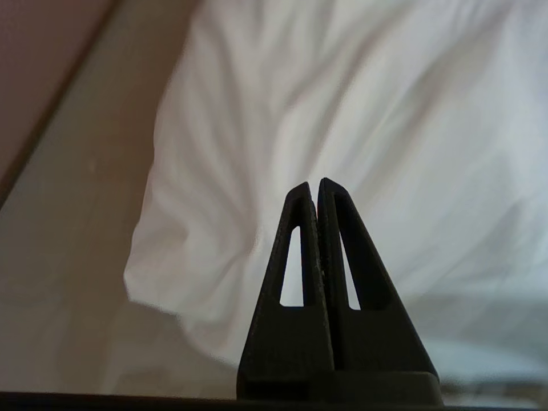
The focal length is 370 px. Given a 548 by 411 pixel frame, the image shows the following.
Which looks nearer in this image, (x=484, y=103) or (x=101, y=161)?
(x=484, y=103)

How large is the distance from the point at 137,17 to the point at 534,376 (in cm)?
181.5

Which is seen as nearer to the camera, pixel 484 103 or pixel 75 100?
pixel 484 103

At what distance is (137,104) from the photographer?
134.2cm

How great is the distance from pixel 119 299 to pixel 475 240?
87.0cm

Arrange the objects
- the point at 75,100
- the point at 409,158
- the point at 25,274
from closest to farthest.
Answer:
the point at 409,158
the point at 25,274
the point at 75,100

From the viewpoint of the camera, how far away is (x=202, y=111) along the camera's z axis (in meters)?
0.429

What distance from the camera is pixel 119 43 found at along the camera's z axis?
4.992 ft

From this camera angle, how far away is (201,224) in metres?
0.366

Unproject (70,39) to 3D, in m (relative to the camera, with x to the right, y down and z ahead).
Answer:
(-0.750, -0.613, 1.389)

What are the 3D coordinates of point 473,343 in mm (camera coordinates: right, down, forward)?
(317, 220, 579)

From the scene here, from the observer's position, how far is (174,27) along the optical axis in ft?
5.244

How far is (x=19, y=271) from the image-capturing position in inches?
39.37

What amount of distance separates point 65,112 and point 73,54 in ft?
0.895

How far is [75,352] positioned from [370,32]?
93.4 cm

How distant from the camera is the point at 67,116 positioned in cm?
129.6

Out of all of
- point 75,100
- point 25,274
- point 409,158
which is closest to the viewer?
point 409,158

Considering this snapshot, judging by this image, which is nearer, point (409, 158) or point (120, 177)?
point (409, 158)

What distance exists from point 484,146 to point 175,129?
1.112 feet

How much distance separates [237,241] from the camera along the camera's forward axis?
0.333m

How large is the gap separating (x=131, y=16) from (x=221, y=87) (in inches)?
58.47

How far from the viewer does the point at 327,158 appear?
36.1cm

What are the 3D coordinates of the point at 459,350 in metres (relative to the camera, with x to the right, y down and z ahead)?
(0.300, 0.236, 0.591)
